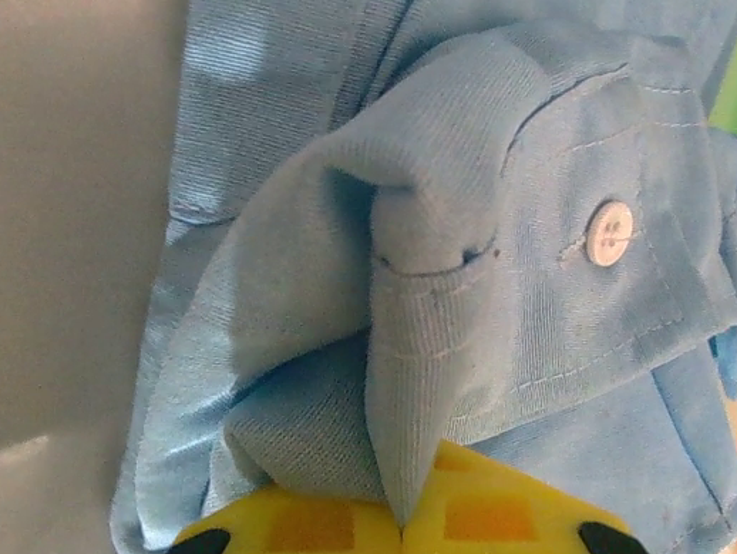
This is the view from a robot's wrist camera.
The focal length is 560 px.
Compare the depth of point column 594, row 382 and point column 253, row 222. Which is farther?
point column 594, row 382
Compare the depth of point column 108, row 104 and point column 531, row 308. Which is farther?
point column 531, row 308
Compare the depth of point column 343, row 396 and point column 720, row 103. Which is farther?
point column 720, row 103
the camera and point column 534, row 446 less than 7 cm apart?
no
